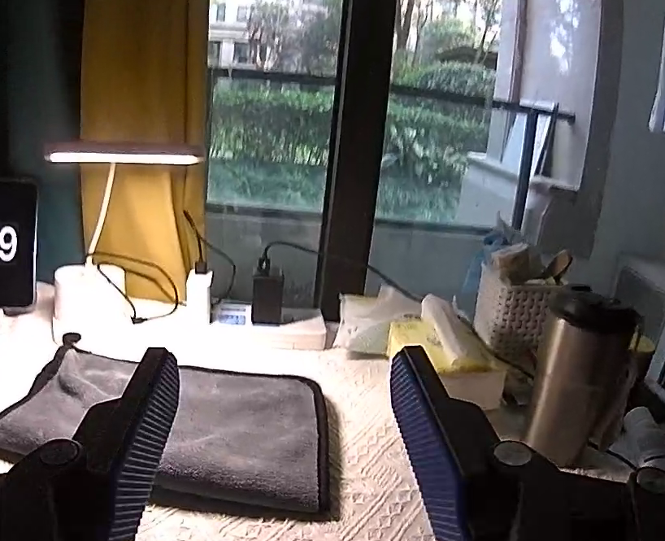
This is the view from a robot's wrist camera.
Measure how much further back the surface at (168, 77) is relative to the surface at (103, 521).
(1) 1608 mm
(2) 876 mm
(3) 477 mm
(3) 477 mm

The surface at (500, 388) or the surface at (490, 207), farther from camera?
(1) the surface at (490, 207)
(2) the surface at (500, 388)
(1) the surface at (490, 207)

Can you tell if the surface at (70, 528) is closer to the camera than the surface at (228, 308)?
(1) Yes
(2) No
(1) Yes

Depth estimate for the surface at (106, 266), please.
(1) 1318 mm
(2) 131 mm
(3) 282 mm
(4) 610 mm
(4) 610 mm

